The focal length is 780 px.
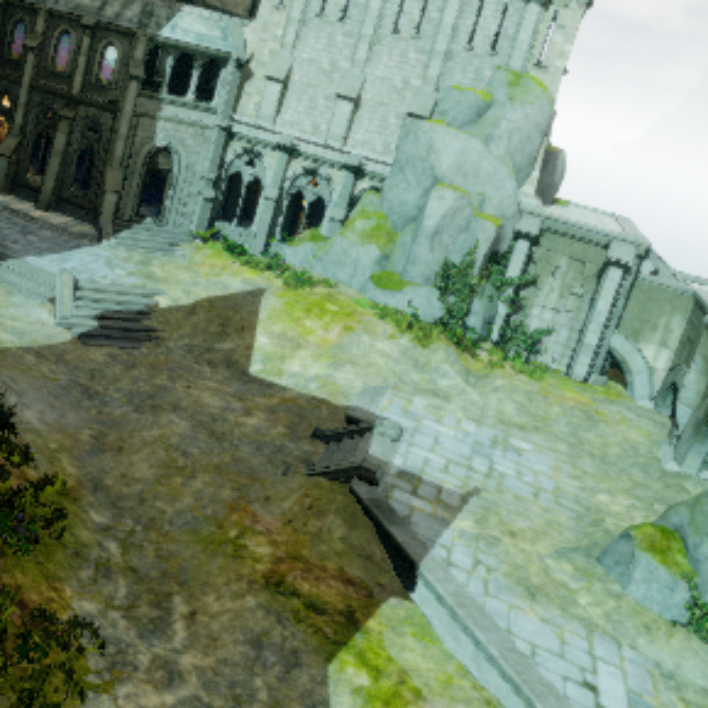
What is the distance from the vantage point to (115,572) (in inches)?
683

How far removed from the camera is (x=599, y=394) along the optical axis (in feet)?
111

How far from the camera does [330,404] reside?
85.6 feet

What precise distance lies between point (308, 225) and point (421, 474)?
70.9 feet

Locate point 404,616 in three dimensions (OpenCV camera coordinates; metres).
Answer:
(0.83, 5.27, 18.38)

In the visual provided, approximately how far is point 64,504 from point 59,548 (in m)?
1.63

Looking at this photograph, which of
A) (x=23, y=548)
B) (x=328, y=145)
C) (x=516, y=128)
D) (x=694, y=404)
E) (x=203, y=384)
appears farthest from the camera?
(x=328, y=145)

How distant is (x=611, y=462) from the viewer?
28.0m

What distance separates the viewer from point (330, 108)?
3402cm

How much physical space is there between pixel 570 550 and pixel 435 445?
4645 mm

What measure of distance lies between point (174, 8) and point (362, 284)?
14.9 metres

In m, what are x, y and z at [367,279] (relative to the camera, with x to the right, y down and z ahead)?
(0.44, -3.27, 33.44)

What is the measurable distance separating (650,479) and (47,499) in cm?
1867

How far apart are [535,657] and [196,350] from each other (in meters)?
14.5

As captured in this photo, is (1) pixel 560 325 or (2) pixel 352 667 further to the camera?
(1) pixel 560 325

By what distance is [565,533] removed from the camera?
22456mm

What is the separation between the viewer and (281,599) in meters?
17.6

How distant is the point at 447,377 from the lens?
29.9m

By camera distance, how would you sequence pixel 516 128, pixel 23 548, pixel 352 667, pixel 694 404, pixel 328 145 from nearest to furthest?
pixel 23 548 < pixel 352 667 < pixel 694 404 < pixel 516 128 < pixel 328 145

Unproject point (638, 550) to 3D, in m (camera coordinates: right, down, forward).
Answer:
(5.99, 4.01, 20.03)

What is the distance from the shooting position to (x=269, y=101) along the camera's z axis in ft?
112

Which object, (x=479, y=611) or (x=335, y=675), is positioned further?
(x=479, y=611)

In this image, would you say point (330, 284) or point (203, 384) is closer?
point (203, 384)
